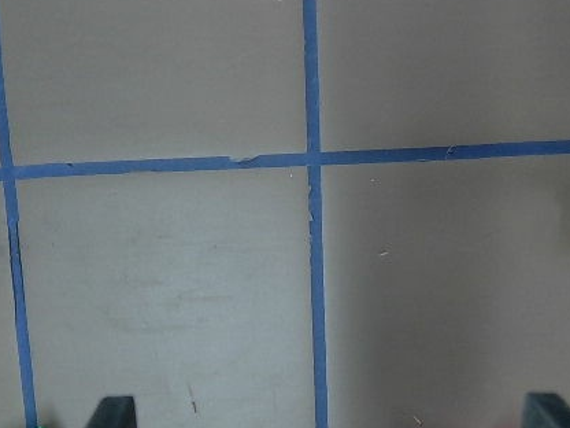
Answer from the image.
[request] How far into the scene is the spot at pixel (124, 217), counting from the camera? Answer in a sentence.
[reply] In camera coordinates, the spot at pixel (124, 217) has a depth of 496 mm.
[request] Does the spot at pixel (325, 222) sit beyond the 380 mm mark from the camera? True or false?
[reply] True.
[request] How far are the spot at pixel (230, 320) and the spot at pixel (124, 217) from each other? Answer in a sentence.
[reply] The spot at pixel (230, 320) and the spot at pixel (124, 217) are 115 mm apart.
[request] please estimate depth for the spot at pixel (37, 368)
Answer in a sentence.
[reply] In camera coordinates, the spot at pixel (37, 368) has a depth of 513 mm.
